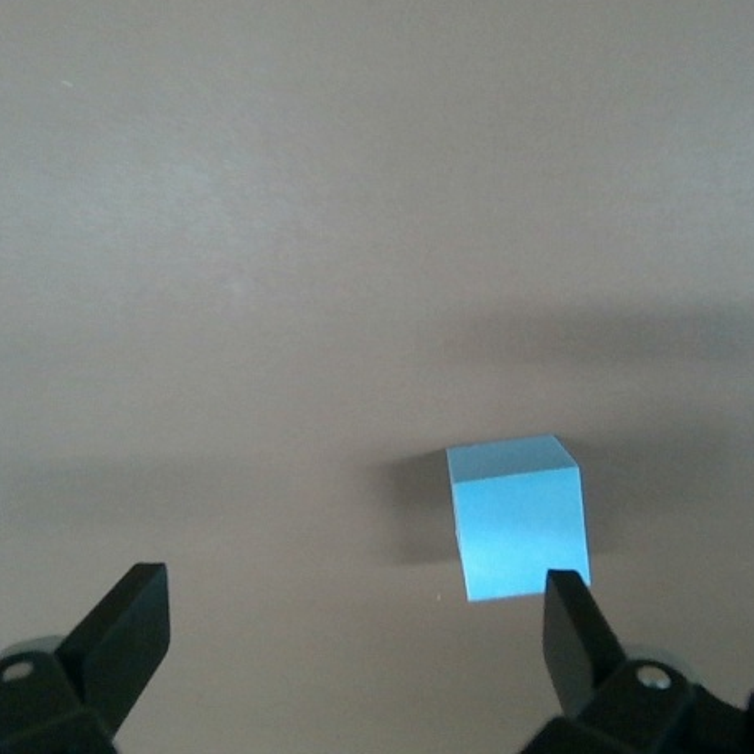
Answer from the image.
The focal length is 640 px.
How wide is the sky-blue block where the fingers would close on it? 6.1 cm.
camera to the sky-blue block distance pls 30.5 cm.
